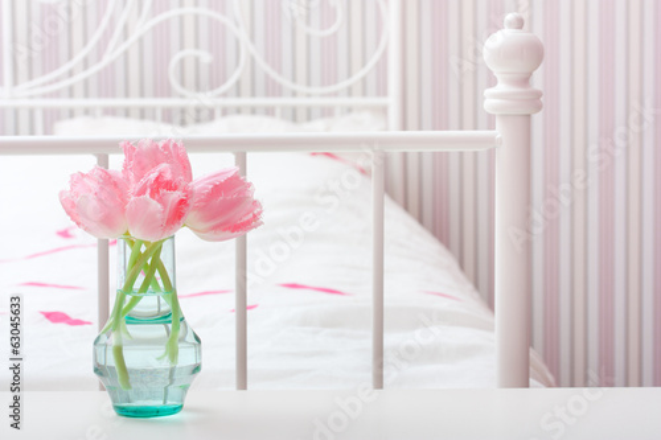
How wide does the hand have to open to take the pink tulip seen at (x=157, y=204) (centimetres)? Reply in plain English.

The pink tulip seen at (x=157, y=204) measures 6.0 cm across.

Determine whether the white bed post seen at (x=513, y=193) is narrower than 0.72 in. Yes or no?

No.

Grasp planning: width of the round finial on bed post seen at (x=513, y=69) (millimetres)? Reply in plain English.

Edge to edge, the round finial on bed post seen at (x=513, y=69) spans 65 mm.

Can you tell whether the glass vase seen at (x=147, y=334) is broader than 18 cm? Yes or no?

No.

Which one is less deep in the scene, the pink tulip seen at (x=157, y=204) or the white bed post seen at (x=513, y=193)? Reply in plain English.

Weighing the pink tulip seen at (x=157, y=204) against the white bed post seen at (x=513, y=193) for camera distance, the nearer is the pink tulip.

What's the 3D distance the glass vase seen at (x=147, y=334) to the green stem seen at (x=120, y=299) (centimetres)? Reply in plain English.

Between the glass vase seen at (x=147, y=334) and the green stem seen at (x=120, y=299), the distance is 4.4 cm.

